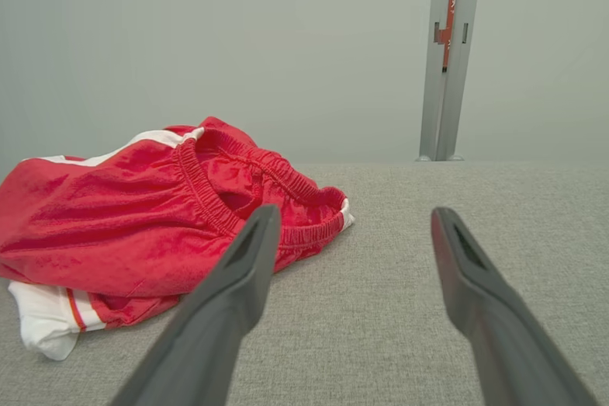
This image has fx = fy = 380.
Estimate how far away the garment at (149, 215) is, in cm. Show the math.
Real size ≈ 23.1 cm
Edge pixels: (2, 277), (285, 159)
Apparent size = √((285 - 2)² + (277 - 159)²) = 307 px
Distance from the camera = focal length × real size / apparent size = 380 × 23.1 / 307 = 28.6 cm
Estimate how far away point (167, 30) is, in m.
0.676
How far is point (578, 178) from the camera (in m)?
0.419
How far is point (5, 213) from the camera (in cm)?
29.2
